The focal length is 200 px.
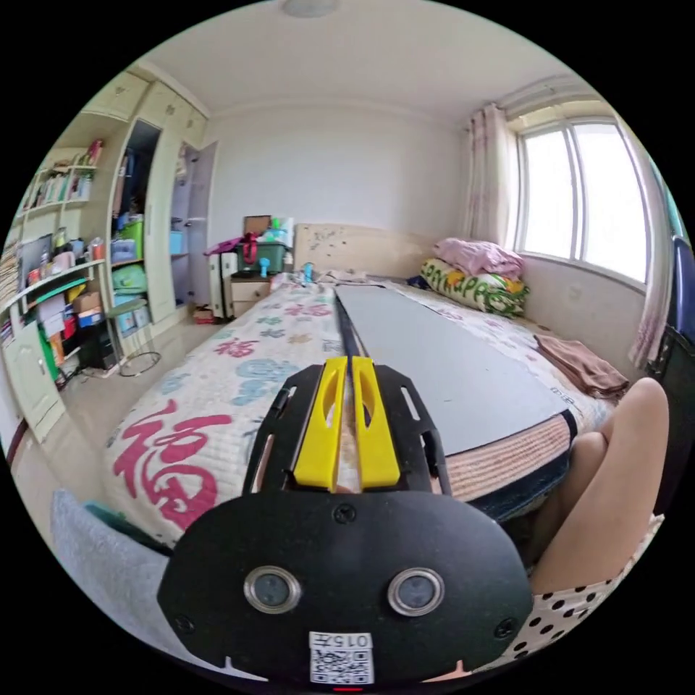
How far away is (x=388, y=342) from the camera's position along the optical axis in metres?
0.582

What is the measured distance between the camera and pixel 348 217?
211.0 centimetres

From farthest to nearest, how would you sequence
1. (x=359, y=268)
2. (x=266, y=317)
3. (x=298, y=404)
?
1. (x=359, y=268)
2. (x=266, y=317)
3. (x=298, y=404)

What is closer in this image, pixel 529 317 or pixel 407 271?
pixel 529 317

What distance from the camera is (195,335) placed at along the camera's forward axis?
1762 mm

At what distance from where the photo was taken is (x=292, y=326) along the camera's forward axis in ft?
2.316

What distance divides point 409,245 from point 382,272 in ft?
1.664

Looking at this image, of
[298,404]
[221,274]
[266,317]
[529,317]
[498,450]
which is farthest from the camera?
[221,274]

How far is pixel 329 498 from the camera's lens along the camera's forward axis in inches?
1.97

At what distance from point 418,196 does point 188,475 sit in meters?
3.015

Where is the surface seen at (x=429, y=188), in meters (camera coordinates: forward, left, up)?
(1.976, -1.002, 2.123)

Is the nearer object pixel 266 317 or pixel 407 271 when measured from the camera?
pixel 266 317

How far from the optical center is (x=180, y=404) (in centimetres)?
28.5

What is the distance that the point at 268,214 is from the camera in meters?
1.990

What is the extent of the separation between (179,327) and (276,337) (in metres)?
2.226

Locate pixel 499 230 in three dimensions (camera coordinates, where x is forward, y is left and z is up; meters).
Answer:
(1.499, -1.491, 1.250)

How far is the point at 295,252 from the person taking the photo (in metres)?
2.175

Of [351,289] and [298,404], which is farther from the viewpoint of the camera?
[351,289]

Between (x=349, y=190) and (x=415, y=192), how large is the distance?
0.841 meters

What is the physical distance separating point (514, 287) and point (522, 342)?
3.096ft

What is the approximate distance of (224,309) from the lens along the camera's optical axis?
6.532 ft

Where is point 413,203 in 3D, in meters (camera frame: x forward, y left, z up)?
(2.072, -0.771, 1.886)

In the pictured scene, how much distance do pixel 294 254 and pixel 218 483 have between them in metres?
2.455
